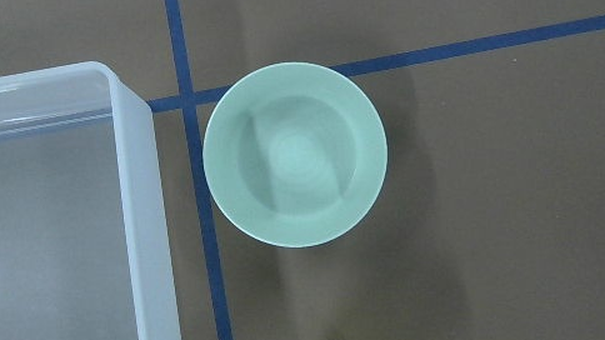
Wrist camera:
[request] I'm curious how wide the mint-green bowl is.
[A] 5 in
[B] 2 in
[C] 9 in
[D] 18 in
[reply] A
